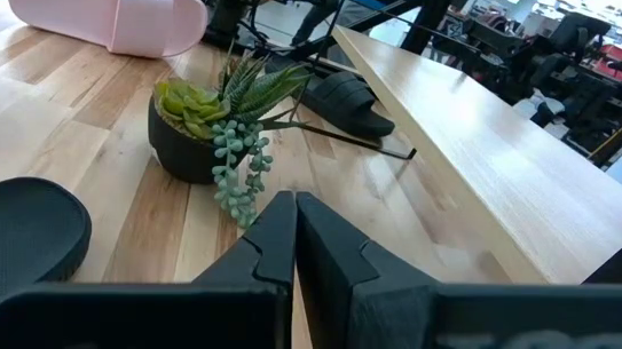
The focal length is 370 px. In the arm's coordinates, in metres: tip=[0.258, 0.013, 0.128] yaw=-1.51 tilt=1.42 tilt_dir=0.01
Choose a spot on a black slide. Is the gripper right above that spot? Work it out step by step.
Black slide: pixel (1, 239)
Going straight down, the gripper lands: below the image
Gap right in the image ~ -0.121 m
Gap up in the image ~ 0.062 m
Image right, in the arm's axes = (cos(yaw), sin(yaw)) = (cos(-1.51), sin(-1.51)) = (0.061, -0.998)
Image up, in the arm's axes = (-sin(yaw), cos(yaw)) = (0.998, 0.061)
Move = gap right * image right + gap up * image up = -0.121 * (0.061, -0.998) + 0.062 * (0.998, 0.061) = (0.054, 0.125) m
Goal = tip + move = (0.258, 0.013) + (0.054, 0.125) = (0.312, 0.138) m
Distance to move = sqrt(0.054**2 + 0.125**2) = 0.136 m
Lined up (within 0.02 m)? 0.136 >= 0.02, so no
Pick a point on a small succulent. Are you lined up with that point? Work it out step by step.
Small succulent: pixel (189, 106)
Going straight down, the gripper lands: below the image
Gap right in the image ~ -0.053 m
Gap up in the image ~ 0.198 m
Image right, in the arm's axes = (cos(yaw), sin(yaw)) = (cos(-1.51), sin(-1.51)) = (0.061, -0.998)
Image up, in the arm's axes = (-sin(yaw), cos(yaw)) = (0.998, 0.061)
Move = gap right * image right + gap up * image up = -0.053 * (0.061, -0.998) + 0.198 * (0.998, 0.061) = (0.194, 0.065) m
Goal = tip + move = (0.258, 0.013) + (0.194, 0.065) = (0.452, 0.078) m
Distance to move = sqrt(0.194**2 + 0.065**2) = 0.205 m
Lined up (within 0.02 m)? 0.205 >= 0.02, so no
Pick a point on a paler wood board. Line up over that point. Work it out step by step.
Paler wood board: pixel (466, 135)
Going straight down, the gripper lands: below the image
Gap right in the image ~ 0.146 m
Gap up in the image ~ 0.153 m
Image right, in the arm's axes = (cos(yaw), sin(yaw)) = (cos(-1.51), sin(-1.51)) = (0.061, -0.998)
Image up, in the arm's axes = (-sin(yaw), cos(yaw)) = (0.998, 0.061)
Move = gap right * image right + gap up * image up = 0.146 * (0.061, -0.998) + 0.153 * (0.998, 0.061) = (0.162, -0.136) m
Goal = tip + move = (0.258, 0.013) + (0.162, -0.136) = (0.420, -0.123) m
Distance to move = sqrt(0.162**2 + (-0.136)**2) = 0.212 m
Lined up before moving (within 0.02 m)? 0.212 >= 0.02, so no
